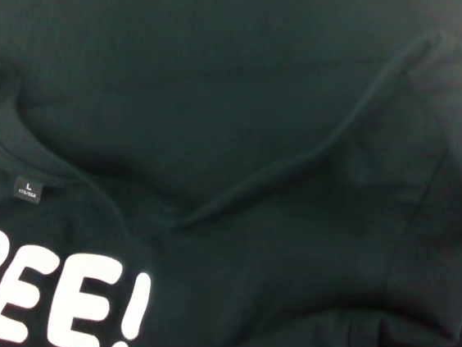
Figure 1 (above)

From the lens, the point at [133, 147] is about 30 centimeters away.
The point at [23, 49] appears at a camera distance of 33 centimeters.
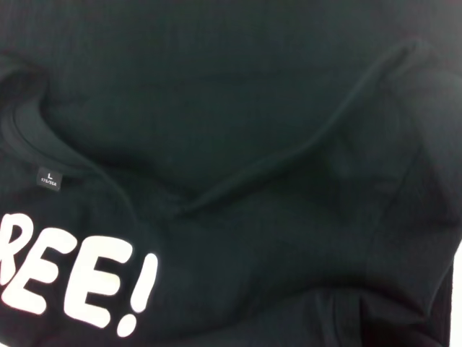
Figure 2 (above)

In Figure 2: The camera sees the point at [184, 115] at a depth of 30 centimeters.
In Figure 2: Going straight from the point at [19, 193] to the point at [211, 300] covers 17 centimeters.
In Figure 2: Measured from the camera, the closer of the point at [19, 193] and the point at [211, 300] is the point at [211, 300].
